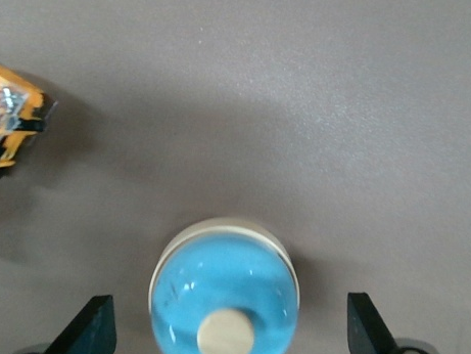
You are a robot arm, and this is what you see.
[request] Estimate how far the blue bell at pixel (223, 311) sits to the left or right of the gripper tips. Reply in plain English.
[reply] Measured left/right from the fingertips, the blue bell at pixel (223, 311) sits 0.1cm to the left.
